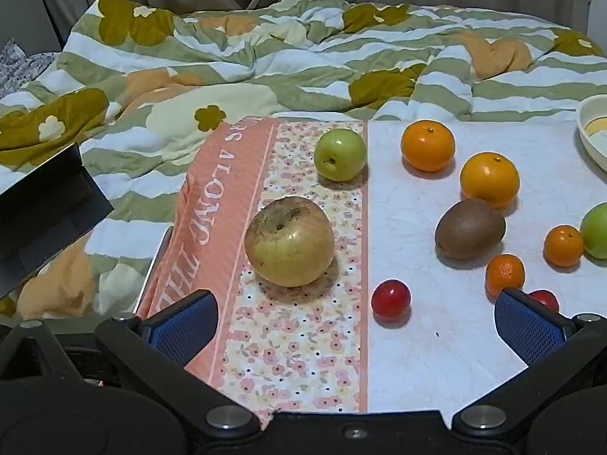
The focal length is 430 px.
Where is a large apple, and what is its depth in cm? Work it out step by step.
Location: (291, 237)
Edges: (251, 264), (329, 221)
Span in the image = √((329 − 251)² + (264 − 221)²) = 89 px
Physical span ≈ 6.7 cm
Depth = focal length × physical span / span in the image = 430 × 6.7 / 89 = 32.4 cm
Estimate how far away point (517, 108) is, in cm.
90.8
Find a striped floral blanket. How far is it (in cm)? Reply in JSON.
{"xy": [140, 85], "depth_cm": 92.3}
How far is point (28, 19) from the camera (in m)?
1.149
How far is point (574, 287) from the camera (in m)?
0.339
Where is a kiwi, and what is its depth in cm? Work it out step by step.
Location: (470, 226)
Edges: (437, 248), (497, 210)
Span in the image = √((497 − 437)² + (248 − 210)²) = 71 px
Physical span ≈ 6.1 cm
Depth = focal length × physical span / span in the image = 430 × 6.1 / 71 = 36.9 cm
